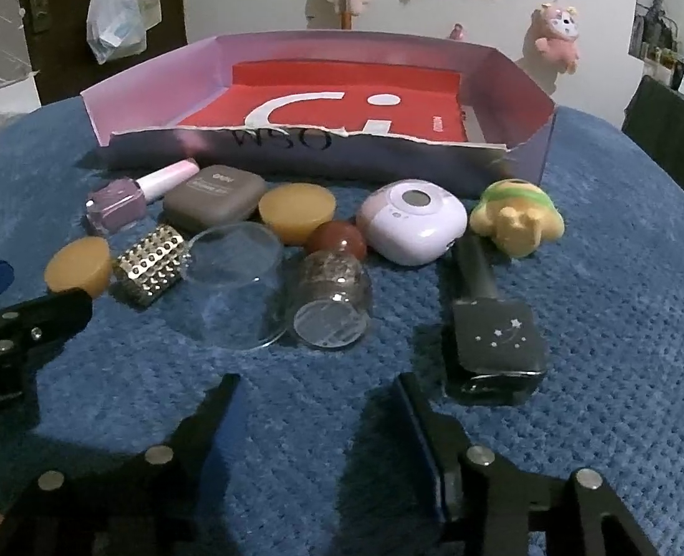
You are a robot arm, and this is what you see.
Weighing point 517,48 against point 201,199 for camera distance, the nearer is point 201,199.
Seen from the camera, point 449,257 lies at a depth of 17.9 cm.
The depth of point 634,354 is 13.5 cm.
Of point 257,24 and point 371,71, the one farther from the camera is point 257,24.
